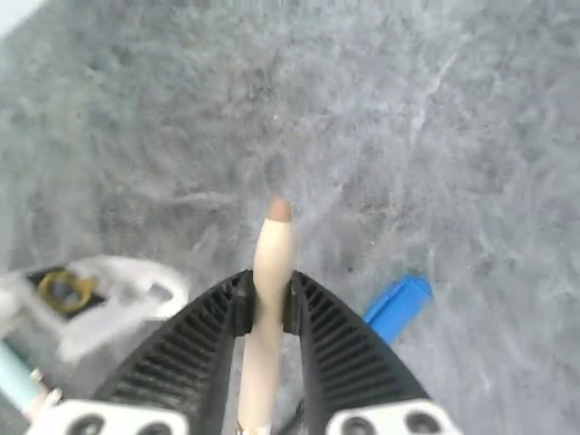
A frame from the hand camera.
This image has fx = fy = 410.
The camera depth at pixel (204,134) is 159 mm.
Of pixel (334,230) and the cream pen at (270,259), the shallower in depth is the cream pen at (270,259).
The 3D distance between the cream pen at (270,259) and pixel (555,99) comes to 127 mm.
The distance from the camera to pixel (361,105) is 158 mm.
